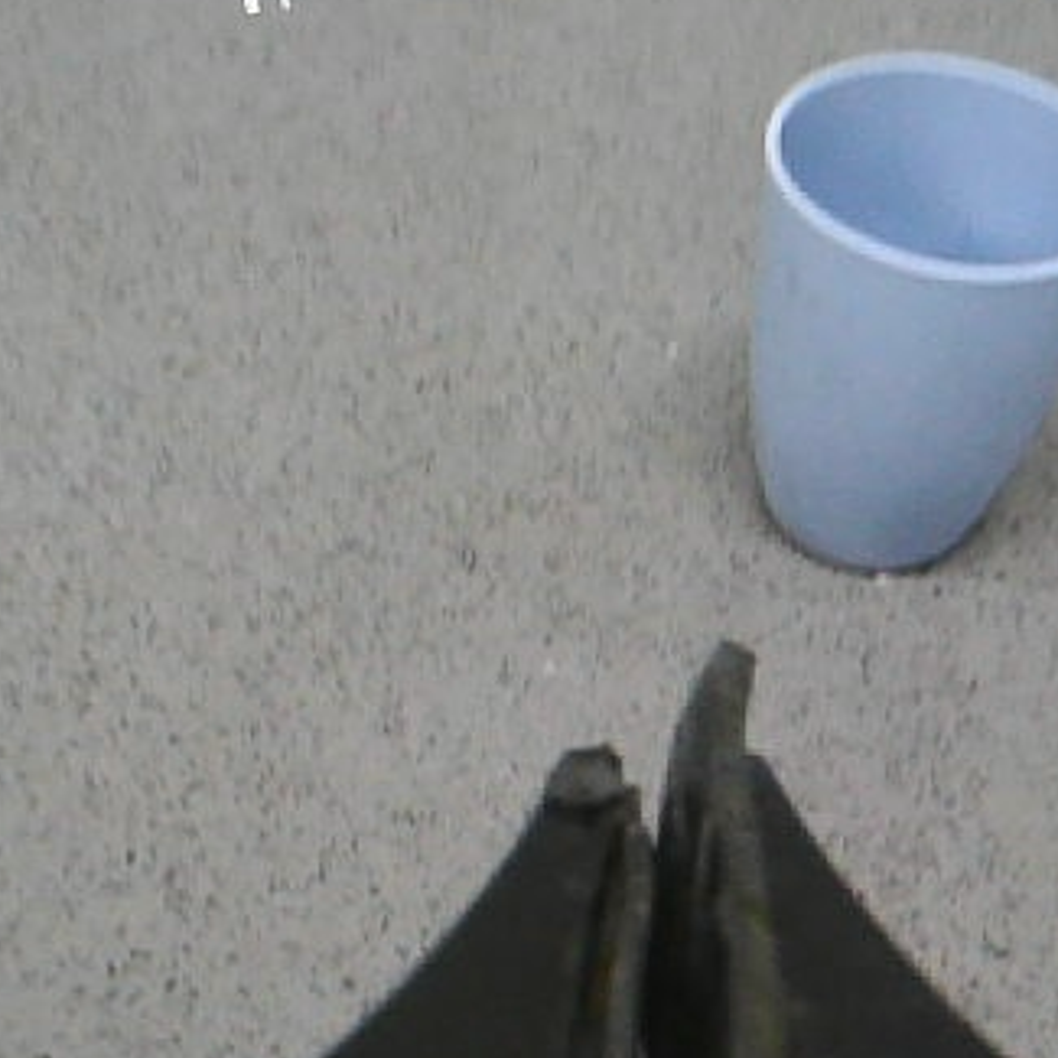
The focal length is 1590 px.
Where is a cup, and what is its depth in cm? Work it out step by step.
Position in the image: (948, 203)
Opposite edges: (926, 560), (961, 56)
Size in pixels = √((961 − 926)² + (560 − 56)²) = 505 px
Real size ≈ 11.7 cm
Depth = focal length × real size ÷ size in pixels = 1590 × 11.7 ÷ 505 = 36.8 cm
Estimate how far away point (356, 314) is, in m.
0.442
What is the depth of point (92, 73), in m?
0.511
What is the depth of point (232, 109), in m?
0.505
